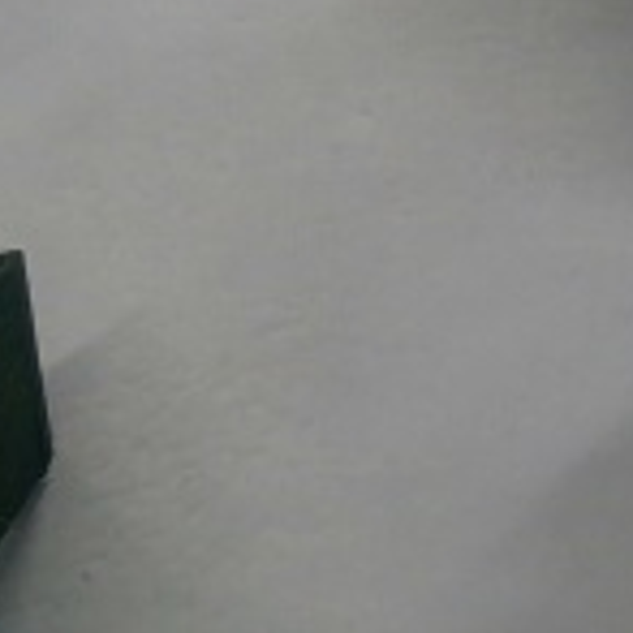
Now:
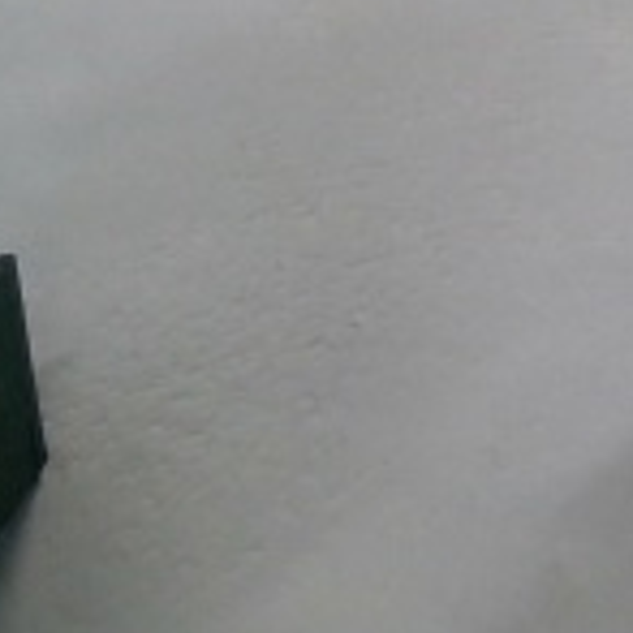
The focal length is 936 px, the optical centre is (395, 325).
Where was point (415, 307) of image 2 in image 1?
[160, 553]
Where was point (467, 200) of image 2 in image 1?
[226, 418]
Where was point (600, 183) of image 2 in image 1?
[375, 390]
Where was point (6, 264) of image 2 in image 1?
on the gripper
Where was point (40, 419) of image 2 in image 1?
on the gripper
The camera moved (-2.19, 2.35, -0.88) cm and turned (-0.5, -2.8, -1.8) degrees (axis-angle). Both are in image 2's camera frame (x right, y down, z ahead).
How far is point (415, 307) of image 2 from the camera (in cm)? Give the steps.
In image 1: (160, 553)
Lens distortion: small
Without the rotation = (160, 553) rotated by (0.5, 2.8, 1.8) degrees = (202, 535)
Disparity in y = 535 - 307 = 228 px
Pixels from centre = 535 - 325 = 210 px
Depth = (focal length * move down - pixels from centre * move ahead) / disparity = (936 * 2.35 - 210 * (-0.88)) / 228 = (2199.6 - (-184.8)) / 228 = 2384.4 / 228 = 10.5 cm
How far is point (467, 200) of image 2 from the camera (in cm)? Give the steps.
In image 1: (226, 418)
Lens distortion: small
Without the rotation = (226, 418) rotated by (0.5, 2.8, 1.8) degrees = (270, 404)
Disparity in y = 404 - 200 = 204 px
Pixels from centre = 404 - 325 = 79 px
Depth = (focal length * move down - pixels from centre * move ahead) / disparity = (936 * 2.35 - 79 * (-0.88)) / 204 = (2199.6 - (-69.52)) / 204 = 2269.12 / 204 = 11.1 cm
